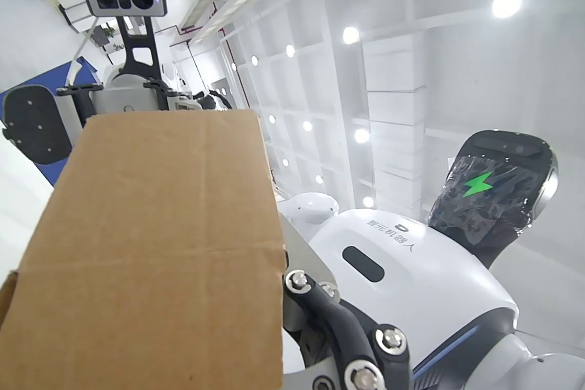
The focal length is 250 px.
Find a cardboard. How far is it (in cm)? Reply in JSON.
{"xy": [145, 289], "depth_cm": 6.0}
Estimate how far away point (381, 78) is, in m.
5.387
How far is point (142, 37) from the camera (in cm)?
25.0
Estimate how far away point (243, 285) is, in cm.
6.3
